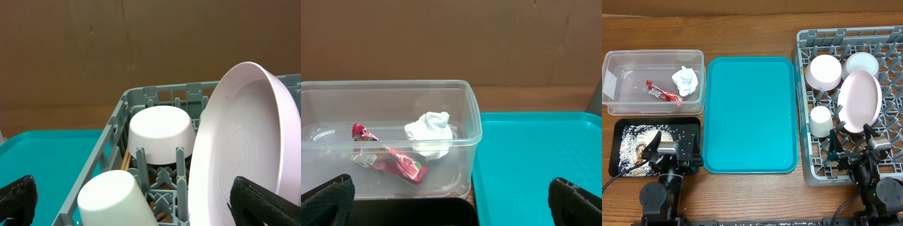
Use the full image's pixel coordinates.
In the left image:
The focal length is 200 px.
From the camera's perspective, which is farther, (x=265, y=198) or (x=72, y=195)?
(x=72, y=195)

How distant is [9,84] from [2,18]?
22.5 centimetres

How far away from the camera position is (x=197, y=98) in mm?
451

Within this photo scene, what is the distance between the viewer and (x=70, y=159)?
41.3cm

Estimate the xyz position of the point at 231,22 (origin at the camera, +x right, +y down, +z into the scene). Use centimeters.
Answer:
(19.6, -22.1, 51.3)

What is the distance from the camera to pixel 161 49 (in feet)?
1.839

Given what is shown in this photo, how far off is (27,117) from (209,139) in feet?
2.022

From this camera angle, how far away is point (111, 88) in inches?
25.09

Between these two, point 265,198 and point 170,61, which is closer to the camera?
point 265,198

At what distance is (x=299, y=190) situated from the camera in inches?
4.64

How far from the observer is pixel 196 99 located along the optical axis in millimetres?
452

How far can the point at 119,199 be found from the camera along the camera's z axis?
0.165 m

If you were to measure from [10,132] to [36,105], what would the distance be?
17.8 cm

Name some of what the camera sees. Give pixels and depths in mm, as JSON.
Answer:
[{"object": "cup", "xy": [116, 198], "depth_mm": 166}]

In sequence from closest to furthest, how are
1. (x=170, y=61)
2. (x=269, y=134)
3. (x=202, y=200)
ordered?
(x=269, y=134) < (x=202, y=200) < (x=170, y=61)

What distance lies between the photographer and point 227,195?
0.729 ft

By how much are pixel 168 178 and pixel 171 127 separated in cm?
7.7

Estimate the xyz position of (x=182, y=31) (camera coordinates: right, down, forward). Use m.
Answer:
(0.083, -0.211, 0.534)
